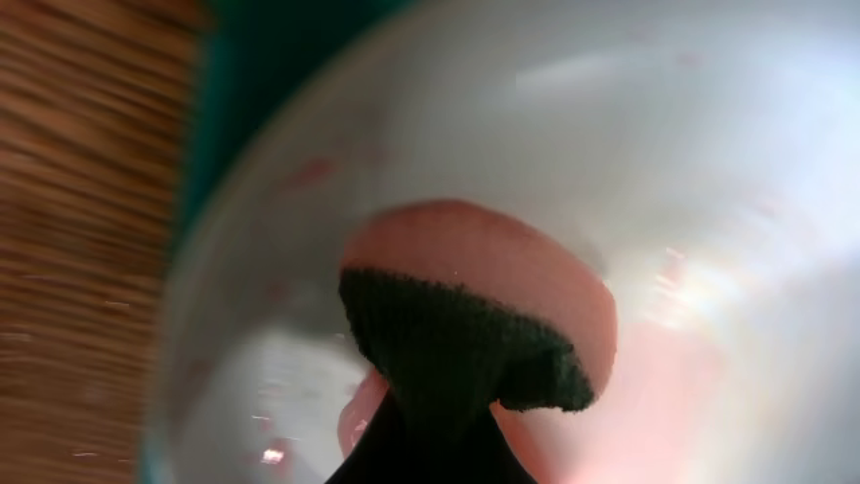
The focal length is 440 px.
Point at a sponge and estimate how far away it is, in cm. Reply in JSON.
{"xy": [481, 309], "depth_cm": 8.6}
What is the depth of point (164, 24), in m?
0.071
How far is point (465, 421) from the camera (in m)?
0.070
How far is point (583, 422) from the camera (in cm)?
10.6
